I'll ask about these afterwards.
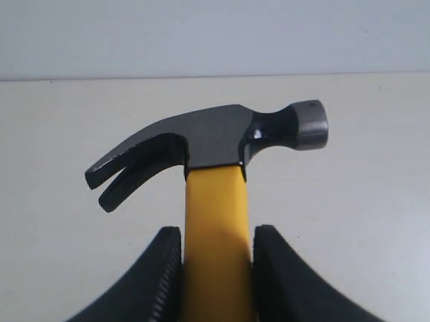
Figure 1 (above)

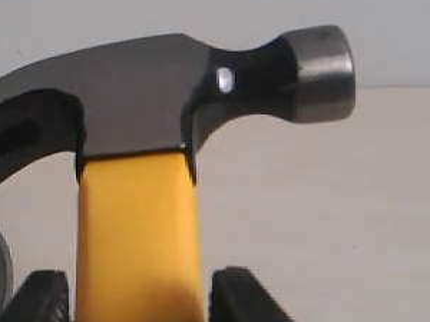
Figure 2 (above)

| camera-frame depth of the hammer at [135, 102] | 0.12m |
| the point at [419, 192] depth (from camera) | 0.52m |
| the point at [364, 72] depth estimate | 0.61m |
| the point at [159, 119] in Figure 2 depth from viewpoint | 0.12m |
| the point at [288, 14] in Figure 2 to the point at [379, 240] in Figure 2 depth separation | 0.08m |
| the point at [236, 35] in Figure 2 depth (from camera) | 0.60m |
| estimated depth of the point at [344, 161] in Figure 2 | 0.55m |
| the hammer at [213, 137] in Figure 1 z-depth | 0.12m |
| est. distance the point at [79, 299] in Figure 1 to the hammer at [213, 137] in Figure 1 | 0.28m |
